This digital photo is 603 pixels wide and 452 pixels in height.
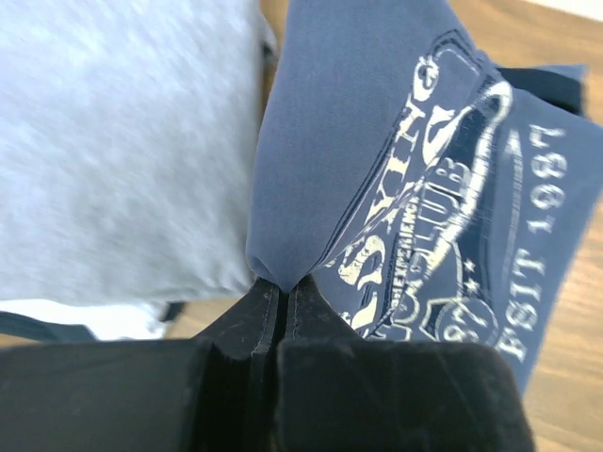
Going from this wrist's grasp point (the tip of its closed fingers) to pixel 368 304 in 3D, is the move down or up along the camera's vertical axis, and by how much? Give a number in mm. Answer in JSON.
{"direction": "down", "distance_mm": 21}

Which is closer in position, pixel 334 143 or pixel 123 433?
pixel 123 433

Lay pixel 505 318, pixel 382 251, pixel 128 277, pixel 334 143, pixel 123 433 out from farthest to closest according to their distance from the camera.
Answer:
pixel 505 318 → pixel 128 277 → pixel 382 251 → pixel 334 143 → pixel 123 433

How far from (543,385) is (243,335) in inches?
9.94

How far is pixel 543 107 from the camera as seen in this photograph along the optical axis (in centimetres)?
22.1

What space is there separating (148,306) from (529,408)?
0.739 ft

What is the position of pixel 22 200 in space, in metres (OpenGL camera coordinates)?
(-0.153, 0.017, -0.197)

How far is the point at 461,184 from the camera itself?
8.56 inches

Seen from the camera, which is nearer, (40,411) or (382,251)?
(40,411)

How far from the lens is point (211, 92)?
19.6 cm

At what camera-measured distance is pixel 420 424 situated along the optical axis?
29mm

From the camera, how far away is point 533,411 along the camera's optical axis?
29 millimetres

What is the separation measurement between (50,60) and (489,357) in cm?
24.6

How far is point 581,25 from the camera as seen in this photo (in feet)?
0.734

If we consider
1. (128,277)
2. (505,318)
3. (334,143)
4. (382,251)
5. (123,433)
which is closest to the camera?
(123,433)

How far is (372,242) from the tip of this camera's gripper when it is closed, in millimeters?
49

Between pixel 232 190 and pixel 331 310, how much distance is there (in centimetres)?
12.8

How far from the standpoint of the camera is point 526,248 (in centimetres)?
22.9

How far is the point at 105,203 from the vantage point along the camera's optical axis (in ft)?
0.656

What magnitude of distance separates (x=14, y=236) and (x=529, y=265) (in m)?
0.302

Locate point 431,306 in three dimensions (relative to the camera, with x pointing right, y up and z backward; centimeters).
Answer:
(7.7, -4.5, -22.2)

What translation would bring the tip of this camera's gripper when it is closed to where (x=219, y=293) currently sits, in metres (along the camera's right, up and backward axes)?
(-0.046, -0.022, -0.077)

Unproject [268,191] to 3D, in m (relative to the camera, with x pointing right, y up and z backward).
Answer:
(-0.012, 0.013, -0.120)

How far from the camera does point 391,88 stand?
0.438 ft

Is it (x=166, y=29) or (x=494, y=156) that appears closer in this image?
(x=166, y=29)

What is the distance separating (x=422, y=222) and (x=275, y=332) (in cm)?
14.7

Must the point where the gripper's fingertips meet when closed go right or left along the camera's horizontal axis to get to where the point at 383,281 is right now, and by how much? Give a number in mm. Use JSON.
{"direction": "right", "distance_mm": 48}
